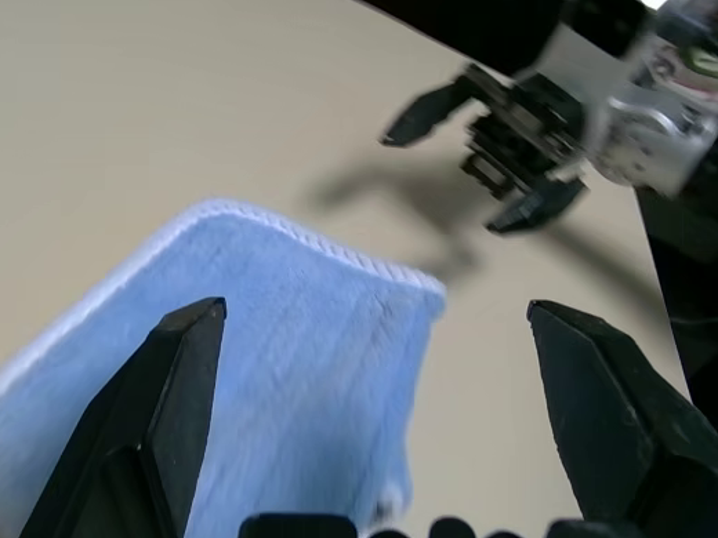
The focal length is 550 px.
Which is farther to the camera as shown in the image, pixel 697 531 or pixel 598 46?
pixel 598 46

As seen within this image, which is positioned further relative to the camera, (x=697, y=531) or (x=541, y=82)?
(x=541, y=82)

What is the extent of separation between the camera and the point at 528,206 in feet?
0.872

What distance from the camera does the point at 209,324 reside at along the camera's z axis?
10.9cm

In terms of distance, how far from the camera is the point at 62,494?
0.065 m

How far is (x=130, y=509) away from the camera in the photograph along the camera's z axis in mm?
77

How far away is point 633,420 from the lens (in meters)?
0.081

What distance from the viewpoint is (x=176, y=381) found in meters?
0.087

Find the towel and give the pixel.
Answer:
(258, 382)

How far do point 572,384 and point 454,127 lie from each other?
0.417 m

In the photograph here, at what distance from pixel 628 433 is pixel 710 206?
31.0 cm

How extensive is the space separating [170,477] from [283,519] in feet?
0.087

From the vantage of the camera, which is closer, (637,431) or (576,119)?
(637,431)

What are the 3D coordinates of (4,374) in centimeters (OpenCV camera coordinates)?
(-12.3, 3.7, 18.0)

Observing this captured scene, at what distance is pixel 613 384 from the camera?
0.088 meters

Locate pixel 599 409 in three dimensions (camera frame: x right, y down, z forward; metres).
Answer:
(0.039, 0.023, 0.090)

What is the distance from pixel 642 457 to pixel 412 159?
357mm

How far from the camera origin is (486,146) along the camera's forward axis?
0.324 meters
